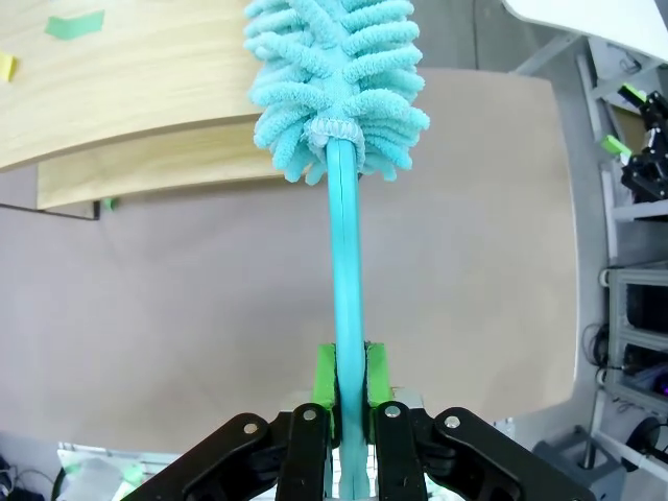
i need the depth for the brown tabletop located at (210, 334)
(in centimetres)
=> 53.7 centimetres
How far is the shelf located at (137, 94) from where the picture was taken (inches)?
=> 7.7 inches
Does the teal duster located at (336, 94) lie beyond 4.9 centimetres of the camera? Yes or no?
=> yes
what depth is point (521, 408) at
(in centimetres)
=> 58.3 centimetres
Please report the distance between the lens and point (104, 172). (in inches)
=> 14.3 inches
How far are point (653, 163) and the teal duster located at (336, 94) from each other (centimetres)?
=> 44.3 centimetres
